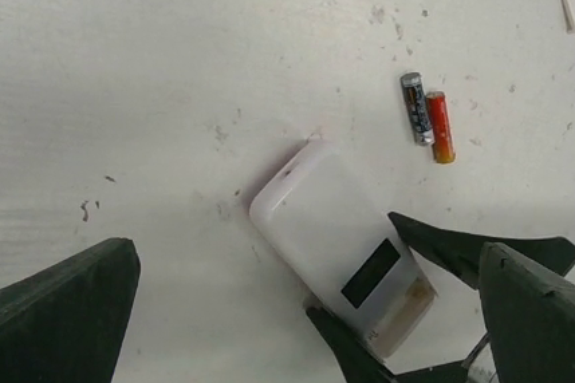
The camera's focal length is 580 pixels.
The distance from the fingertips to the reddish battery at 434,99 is 7.8 inches.
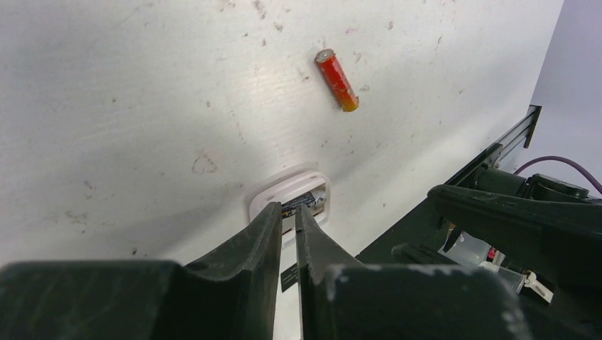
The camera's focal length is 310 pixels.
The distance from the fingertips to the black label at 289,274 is 3.6 inches.
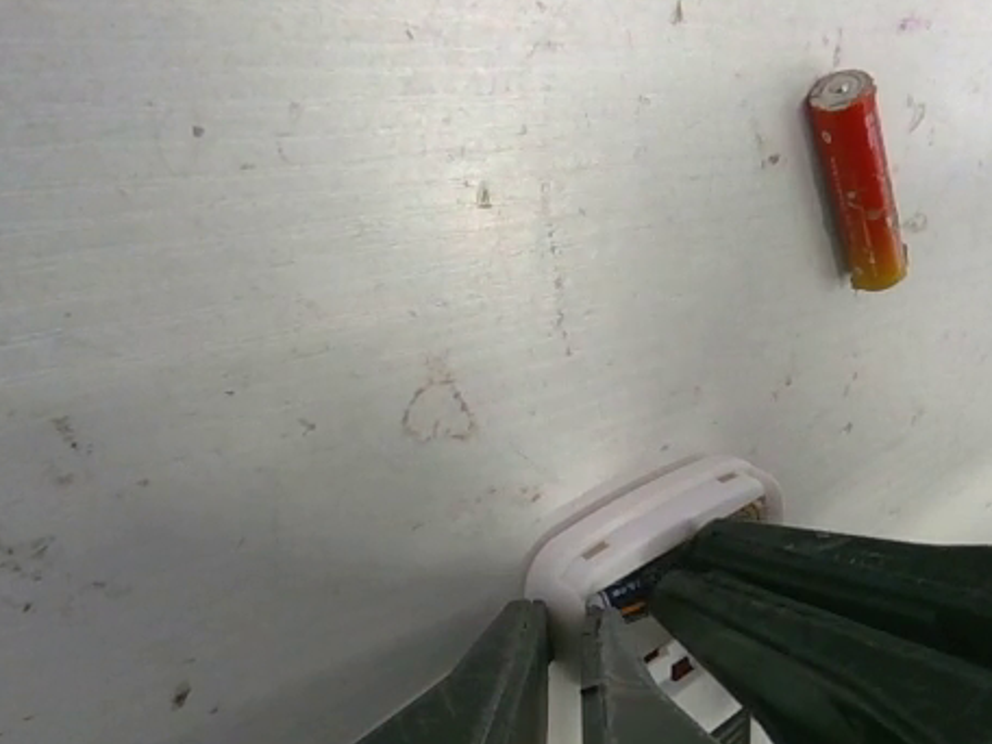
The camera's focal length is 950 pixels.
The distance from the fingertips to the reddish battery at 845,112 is 3.7 inches.
